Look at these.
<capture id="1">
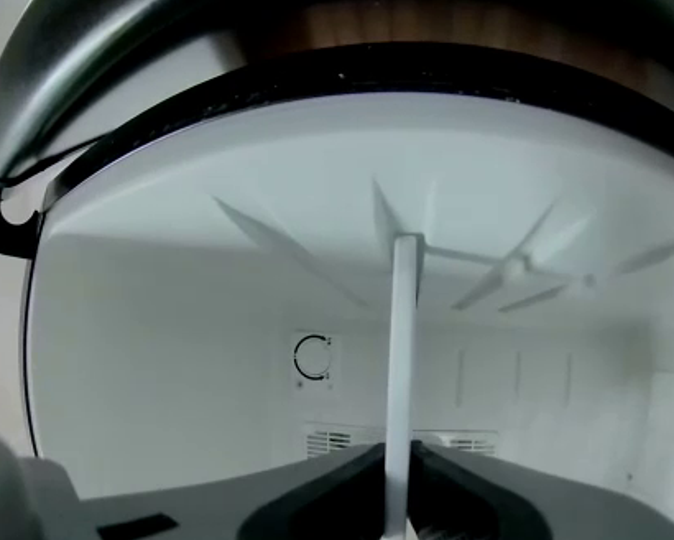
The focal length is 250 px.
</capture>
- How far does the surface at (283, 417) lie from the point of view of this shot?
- 23.0 cm
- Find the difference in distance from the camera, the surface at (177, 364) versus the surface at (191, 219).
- 17.5 cm
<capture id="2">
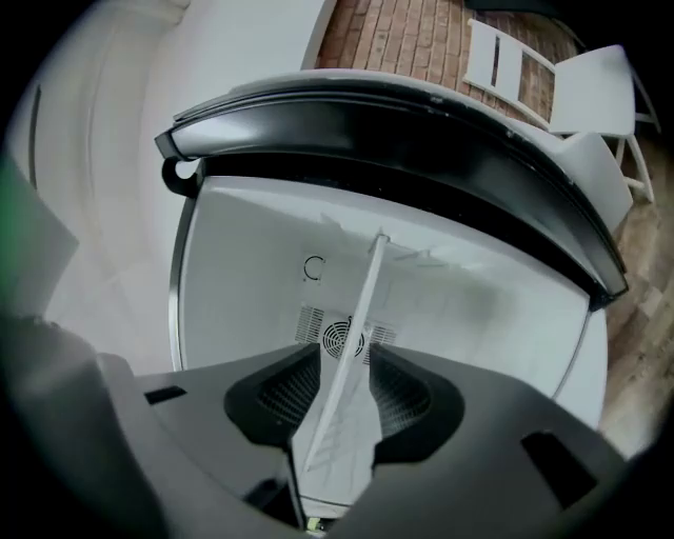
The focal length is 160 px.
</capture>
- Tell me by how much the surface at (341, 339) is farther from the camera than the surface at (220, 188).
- 18.1 cm
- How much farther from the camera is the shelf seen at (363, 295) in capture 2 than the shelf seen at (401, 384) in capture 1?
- 4.9 cm
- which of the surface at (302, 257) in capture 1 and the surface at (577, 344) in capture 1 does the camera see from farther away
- The surface at (577, 344) in capture 1
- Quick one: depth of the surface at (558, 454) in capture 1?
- 13.7 cm
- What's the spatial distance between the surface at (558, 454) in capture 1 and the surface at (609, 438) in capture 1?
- 6.4 cm
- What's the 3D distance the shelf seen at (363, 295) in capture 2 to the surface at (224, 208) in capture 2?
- 14.2 cm
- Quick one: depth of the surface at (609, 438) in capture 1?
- 11.6 cm
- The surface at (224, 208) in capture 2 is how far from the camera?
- 11.7 cm
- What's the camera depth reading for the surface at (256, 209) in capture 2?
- 12.6 cm
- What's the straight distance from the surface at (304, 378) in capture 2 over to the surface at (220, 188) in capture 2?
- 14.9 cm
